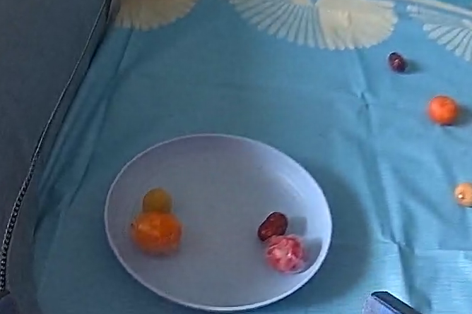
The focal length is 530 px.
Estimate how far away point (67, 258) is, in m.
0.429
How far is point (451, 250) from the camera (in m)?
0.459
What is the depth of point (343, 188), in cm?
51.5
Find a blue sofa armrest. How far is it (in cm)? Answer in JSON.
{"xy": [11, 14], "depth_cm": 46.3}
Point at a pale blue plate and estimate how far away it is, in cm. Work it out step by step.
Pixel: (223, 183)
Edge pixels: (104, 222), (331, 222)
Size in the image = 331 - 104 = 227 px
Actual size ≈ 19.7 cm
Distance from the camera = focal length × actual size / size in the image = 530 × 19.7 / 227 = 46.0 cm
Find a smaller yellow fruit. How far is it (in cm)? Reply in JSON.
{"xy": [157, 202], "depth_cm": 46.5}
